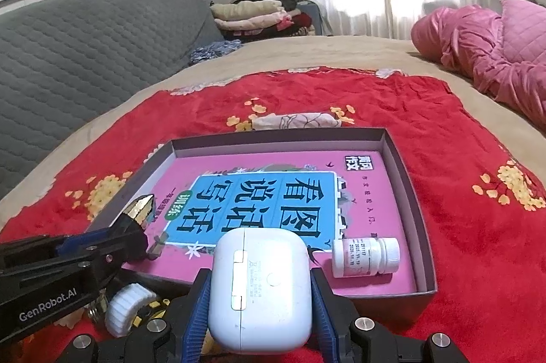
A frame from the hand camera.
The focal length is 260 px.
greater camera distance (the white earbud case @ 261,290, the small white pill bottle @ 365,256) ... The small white pill bottle
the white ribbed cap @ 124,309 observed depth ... 15 centimeters
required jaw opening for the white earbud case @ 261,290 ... 4 centimeters
